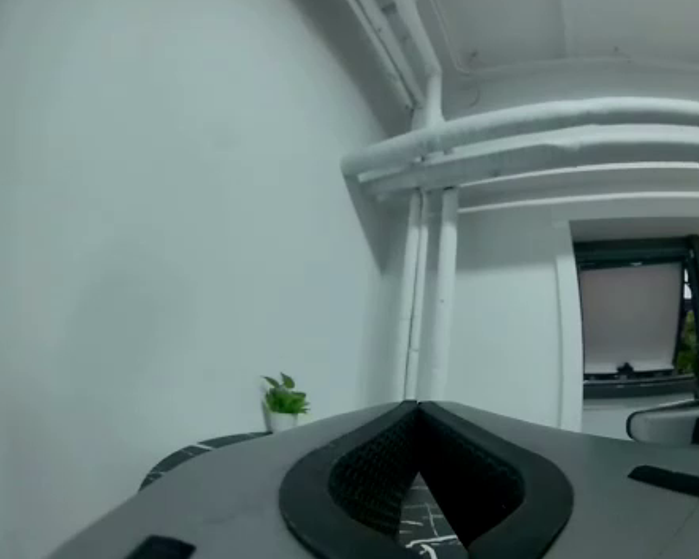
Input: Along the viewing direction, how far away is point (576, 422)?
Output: 64.0 centimeters
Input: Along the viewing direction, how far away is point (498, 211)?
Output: 114.2 centimeters
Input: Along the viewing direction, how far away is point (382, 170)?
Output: 130.0 centimeters
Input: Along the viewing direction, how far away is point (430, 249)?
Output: 119.1 centimeters
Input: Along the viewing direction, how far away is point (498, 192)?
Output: 114.8 centimeters
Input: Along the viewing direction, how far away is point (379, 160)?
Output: 112.7 centimeters
